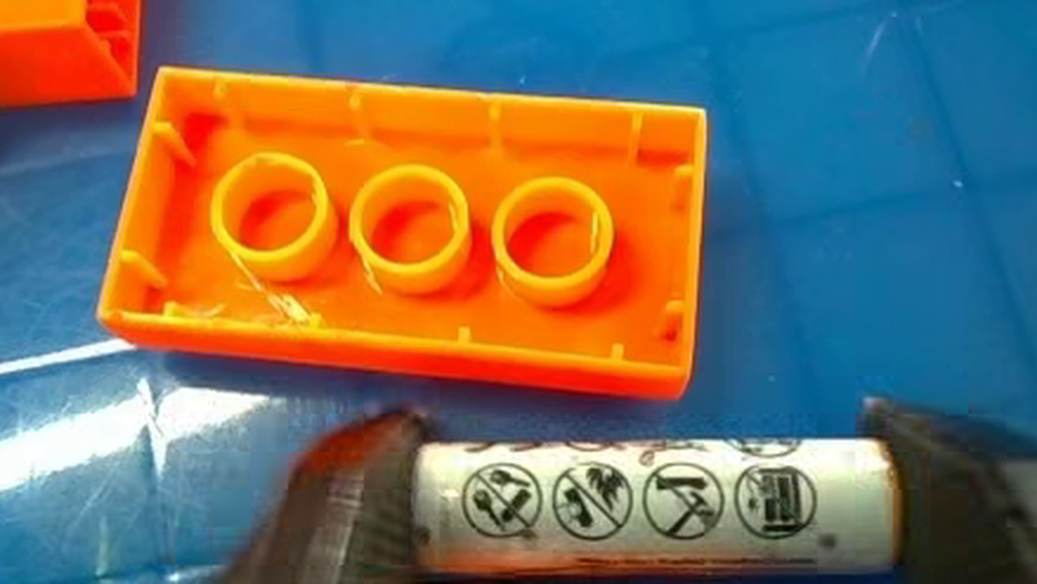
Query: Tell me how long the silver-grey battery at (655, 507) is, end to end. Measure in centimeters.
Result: 4.8
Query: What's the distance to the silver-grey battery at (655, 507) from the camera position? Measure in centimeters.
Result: 9.6
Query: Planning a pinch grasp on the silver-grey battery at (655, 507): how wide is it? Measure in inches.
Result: 0.5
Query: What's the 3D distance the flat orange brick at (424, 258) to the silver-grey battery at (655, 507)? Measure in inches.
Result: 1.6
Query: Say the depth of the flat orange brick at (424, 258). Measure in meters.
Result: 0.114
